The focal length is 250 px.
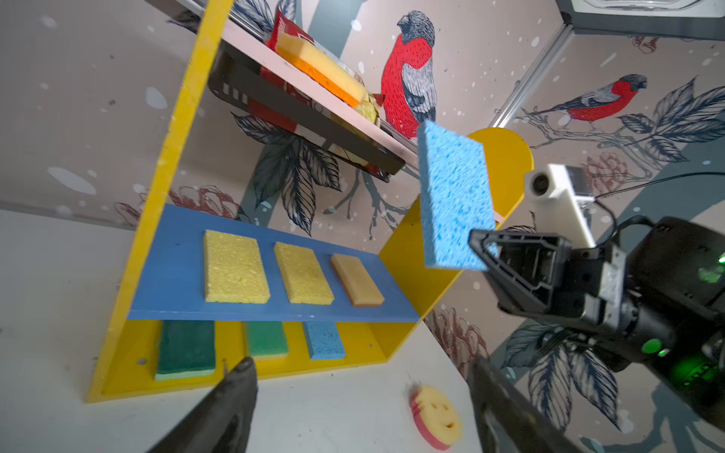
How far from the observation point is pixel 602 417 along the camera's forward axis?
572 millimetres

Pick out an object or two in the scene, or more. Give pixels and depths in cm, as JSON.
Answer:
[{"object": "blue board", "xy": [177, 255], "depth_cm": 33.5}]

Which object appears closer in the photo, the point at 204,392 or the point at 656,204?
the point at 204,392

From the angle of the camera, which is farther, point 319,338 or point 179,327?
point 319,338

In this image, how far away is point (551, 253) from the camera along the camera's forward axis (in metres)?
0.22

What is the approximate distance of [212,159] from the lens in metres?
0.56

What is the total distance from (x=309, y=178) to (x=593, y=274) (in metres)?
0.61

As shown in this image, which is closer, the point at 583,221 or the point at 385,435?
the point at 583,221

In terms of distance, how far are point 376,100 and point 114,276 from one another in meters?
0.57

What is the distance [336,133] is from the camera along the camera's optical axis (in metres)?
0.47

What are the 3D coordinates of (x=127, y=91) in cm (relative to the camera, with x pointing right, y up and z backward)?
(-40.0, 20.9, -43.5)

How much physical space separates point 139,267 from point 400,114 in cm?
64.9

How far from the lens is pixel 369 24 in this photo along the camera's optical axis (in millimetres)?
556

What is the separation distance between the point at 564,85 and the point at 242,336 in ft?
3.40

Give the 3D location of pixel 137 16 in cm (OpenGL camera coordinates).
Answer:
(-34.8, 29.8, -39.5)

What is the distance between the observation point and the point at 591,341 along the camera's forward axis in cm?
22.5

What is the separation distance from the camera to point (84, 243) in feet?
1.41

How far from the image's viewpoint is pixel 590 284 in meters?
0.20
